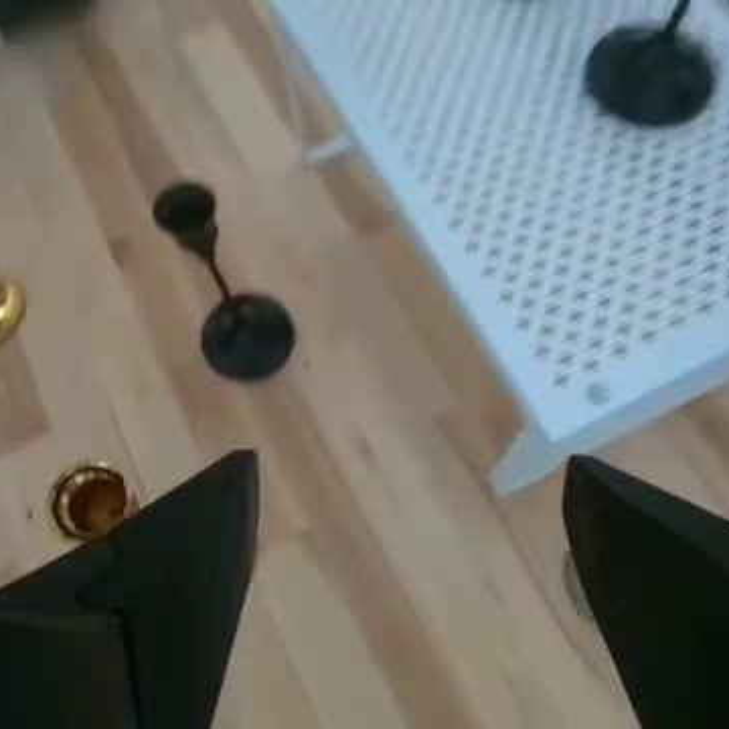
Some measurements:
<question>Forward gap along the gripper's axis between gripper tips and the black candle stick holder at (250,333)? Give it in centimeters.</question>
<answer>35.0 cm.</answer>
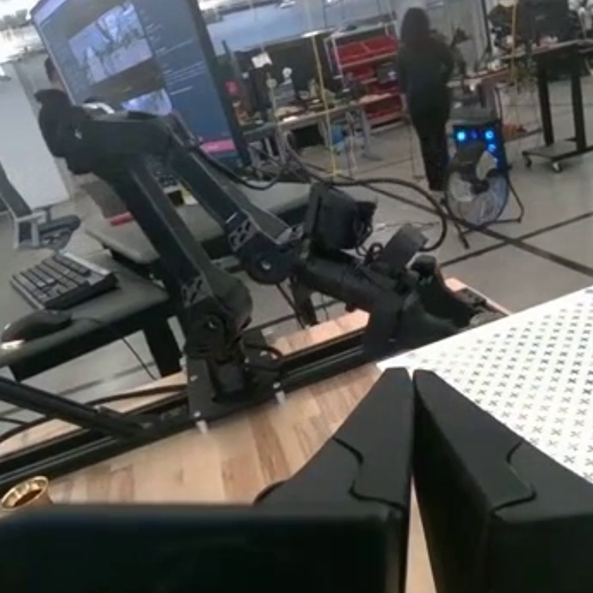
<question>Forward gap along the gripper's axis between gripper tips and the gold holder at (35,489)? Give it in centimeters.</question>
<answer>23.6 cm.</answer>
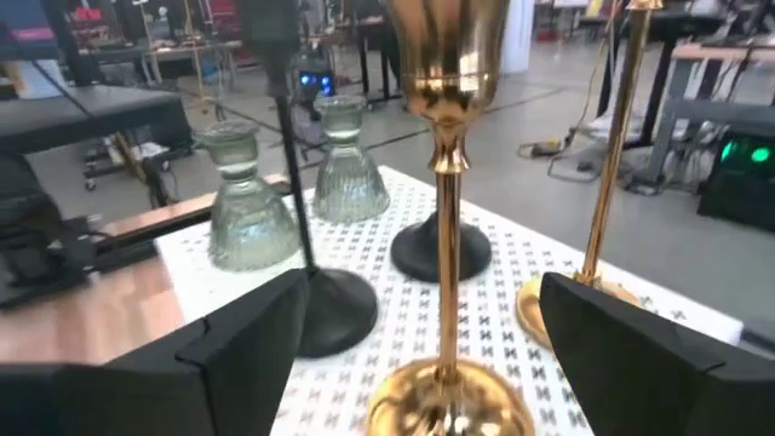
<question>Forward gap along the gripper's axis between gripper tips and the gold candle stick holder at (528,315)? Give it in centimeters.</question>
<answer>8.5 cm.</answer>
